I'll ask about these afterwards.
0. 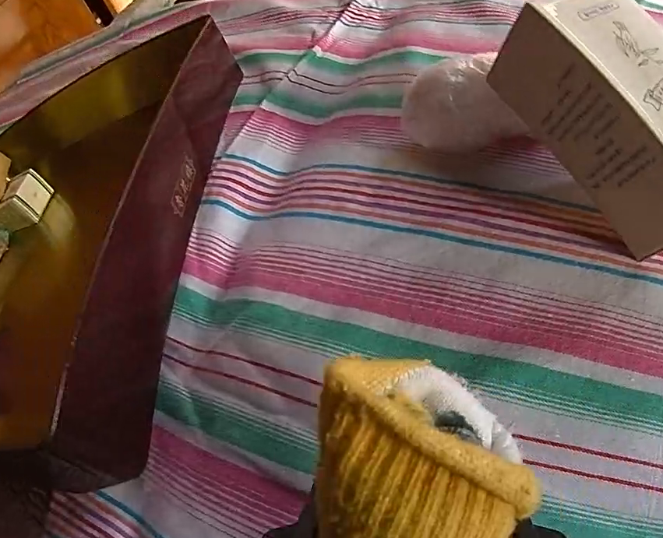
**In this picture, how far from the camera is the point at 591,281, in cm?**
The camera is 13.7 cm from the point at 591,281.

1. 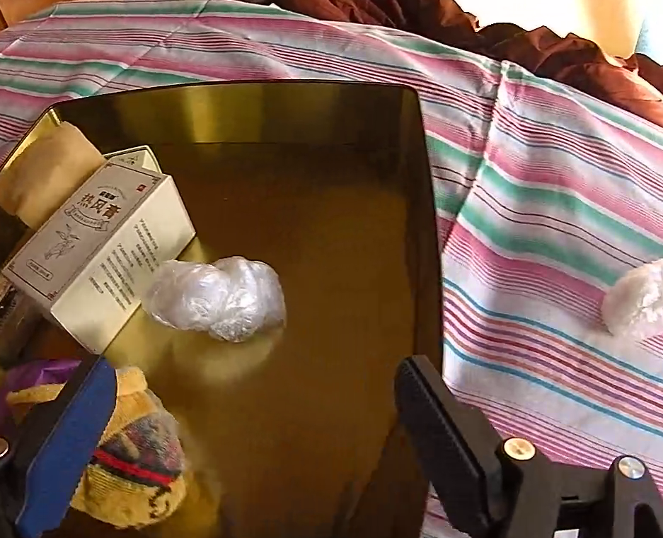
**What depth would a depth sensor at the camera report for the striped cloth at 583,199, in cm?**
Roughly 26.6 cm.

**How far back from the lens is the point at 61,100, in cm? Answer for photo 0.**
Looks like 31.8 cm.

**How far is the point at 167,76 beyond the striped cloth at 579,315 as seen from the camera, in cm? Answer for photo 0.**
17.4 cm farther.

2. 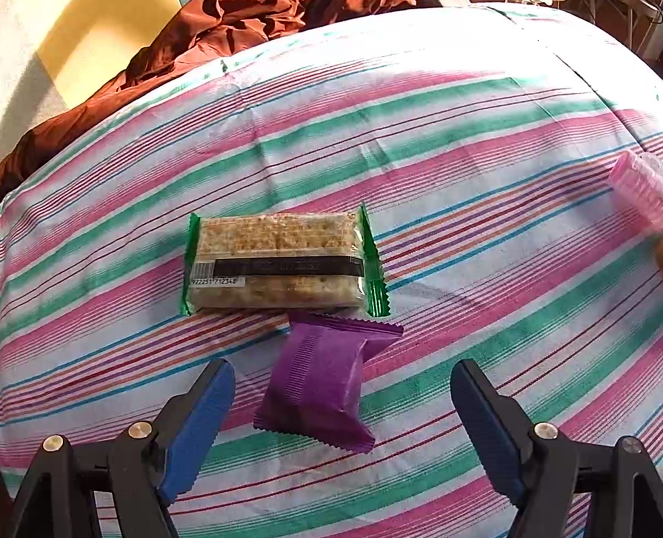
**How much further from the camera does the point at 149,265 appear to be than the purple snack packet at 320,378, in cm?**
Just about 7.2 cm.

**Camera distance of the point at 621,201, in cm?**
17.7 cm or so.

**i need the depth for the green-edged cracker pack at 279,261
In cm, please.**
16.8 cm or so.

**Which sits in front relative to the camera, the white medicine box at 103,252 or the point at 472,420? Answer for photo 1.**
Going with the point at 472,420.

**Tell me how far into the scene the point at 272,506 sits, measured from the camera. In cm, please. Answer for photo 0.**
Estimated at 12.7 cm.

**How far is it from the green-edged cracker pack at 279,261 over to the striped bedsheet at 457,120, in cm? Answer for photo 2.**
I'd say 17.0 cm.

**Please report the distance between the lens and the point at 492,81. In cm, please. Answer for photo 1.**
33.1 cm.

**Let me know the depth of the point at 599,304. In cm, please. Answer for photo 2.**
The camera is 15.3 cm from the point at 599,304.

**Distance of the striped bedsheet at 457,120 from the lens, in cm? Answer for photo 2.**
It's 21.9 cm away.

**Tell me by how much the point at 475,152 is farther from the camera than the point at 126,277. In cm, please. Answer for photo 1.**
7.9 cm farther.

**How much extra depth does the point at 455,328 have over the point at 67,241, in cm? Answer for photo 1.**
The point at 455,328 is 3.1 cm farther back.

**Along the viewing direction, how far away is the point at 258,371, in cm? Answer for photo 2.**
Maybe 16.7 cm.

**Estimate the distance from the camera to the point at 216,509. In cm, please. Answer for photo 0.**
Looks like 13.2 cm.

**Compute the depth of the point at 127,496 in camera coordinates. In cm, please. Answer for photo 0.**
Maybe 14.6 cm.

